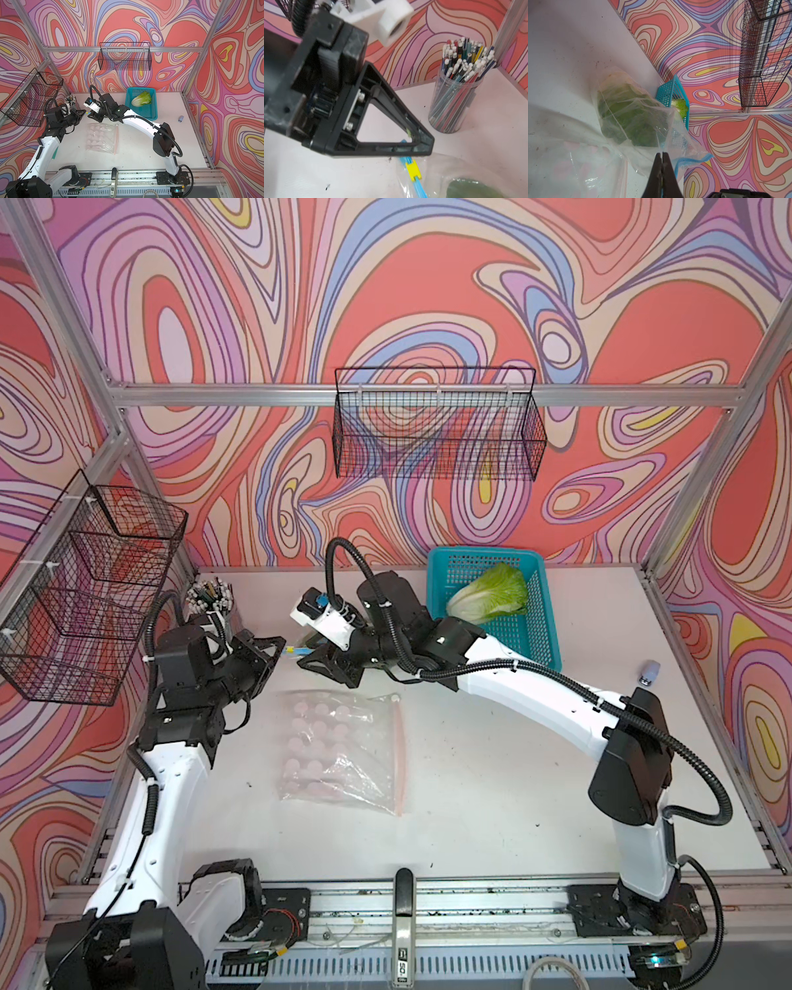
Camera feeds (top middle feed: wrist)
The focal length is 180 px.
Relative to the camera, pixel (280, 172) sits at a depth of 0.359 m.
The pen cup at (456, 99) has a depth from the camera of 0.361 m.
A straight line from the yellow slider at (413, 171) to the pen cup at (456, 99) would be 0.259 m long.
